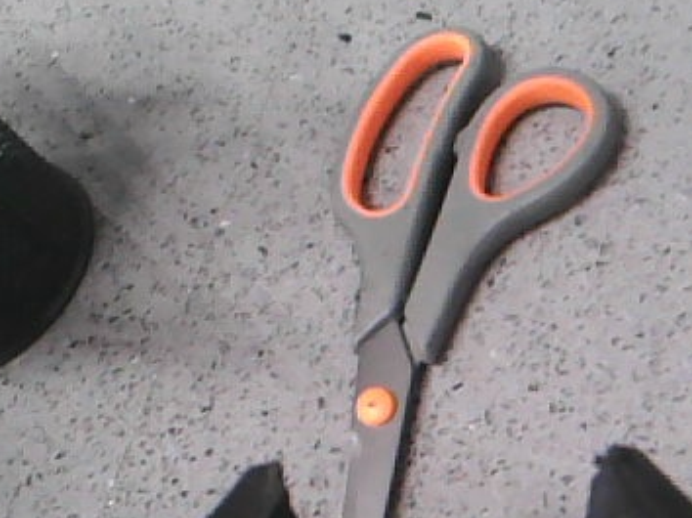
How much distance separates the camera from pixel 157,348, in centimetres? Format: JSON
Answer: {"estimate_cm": 28.2}
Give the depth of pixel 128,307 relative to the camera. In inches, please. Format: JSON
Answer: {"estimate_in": 11.5}
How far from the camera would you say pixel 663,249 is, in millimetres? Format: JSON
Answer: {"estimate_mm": 239}
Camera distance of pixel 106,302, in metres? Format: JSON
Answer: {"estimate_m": 0.297}
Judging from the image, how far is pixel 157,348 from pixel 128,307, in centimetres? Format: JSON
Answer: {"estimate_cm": 1.9}
